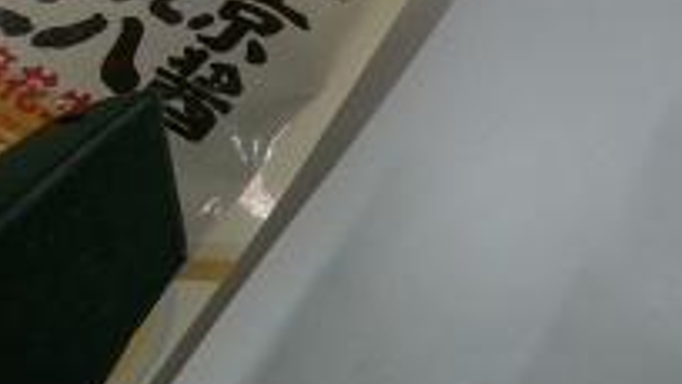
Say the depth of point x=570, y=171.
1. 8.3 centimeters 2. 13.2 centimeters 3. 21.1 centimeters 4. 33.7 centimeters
2.
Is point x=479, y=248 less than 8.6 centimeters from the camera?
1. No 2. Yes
1.
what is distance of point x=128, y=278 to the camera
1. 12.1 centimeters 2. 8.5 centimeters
2.
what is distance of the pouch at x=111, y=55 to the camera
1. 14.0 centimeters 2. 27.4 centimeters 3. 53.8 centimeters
1.
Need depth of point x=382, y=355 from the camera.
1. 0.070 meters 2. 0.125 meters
2.
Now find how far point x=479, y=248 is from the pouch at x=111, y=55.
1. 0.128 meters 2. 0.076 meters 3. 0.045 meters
2.
